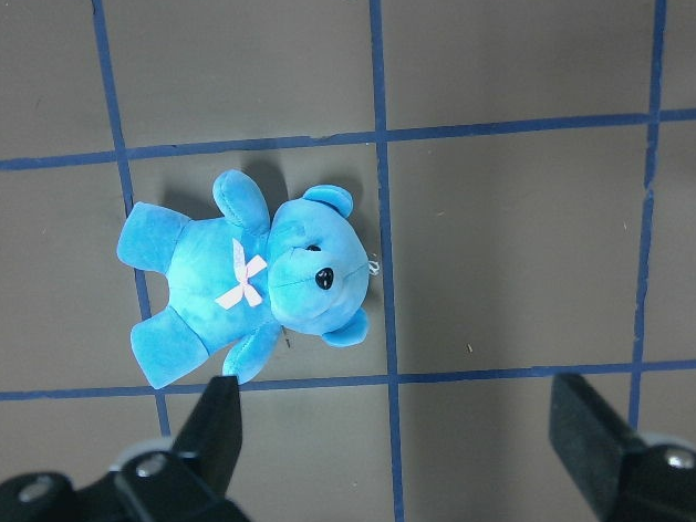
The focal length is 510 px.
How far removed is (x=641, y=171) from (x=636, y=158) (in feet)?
0.042

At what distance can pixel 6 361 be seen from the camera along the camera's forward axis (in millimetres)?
512

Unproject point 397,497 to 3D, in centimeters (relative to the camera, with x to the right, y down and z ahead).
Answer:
(5.1, 24.1, 52.0)

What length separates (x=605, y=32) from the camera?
439 mm

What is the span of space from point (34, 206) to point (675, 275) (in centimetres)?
60.2

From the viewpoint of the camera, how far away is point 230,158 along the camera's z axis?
0.468 metres

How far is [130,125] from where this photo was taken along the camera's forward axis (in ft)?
1.533

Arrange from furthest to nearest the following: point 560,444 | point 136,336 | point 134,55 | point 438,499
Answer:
1. point 438,499
2. point 134,55
3. point 136,336
4. point 560,444

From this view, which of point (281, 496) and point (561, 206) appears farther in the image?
point (281, 496)

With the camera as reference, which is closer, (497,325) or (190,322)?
(190,322)

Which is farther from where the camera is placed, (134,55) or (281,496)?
(281,496)

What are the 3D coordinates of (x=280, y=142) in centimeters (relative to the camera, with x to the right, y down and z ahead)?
(-6.1, -10.8, 46.4)

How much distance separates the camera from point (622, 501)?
9.8 centimetres

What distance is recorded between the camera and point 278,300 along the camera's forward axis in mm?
406

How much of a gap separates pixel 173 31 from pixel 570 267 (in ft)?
1.366

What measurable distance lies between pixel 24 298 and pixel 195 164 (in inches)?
8.53

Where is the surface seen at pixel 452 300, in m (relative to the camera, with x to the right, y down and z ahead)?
(0.098, 0.037, 0.483)

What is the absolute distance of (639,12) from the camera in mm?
436

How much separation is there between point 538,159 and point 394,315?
193 mm

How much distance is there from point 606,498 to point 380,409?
404 mm

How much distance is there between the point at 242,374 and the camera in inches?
16.98

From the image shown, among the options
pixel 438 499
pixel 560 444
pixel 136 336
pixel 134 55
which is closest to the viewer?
pixel 560 444

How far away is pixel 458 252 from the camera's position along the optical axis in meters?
0.475
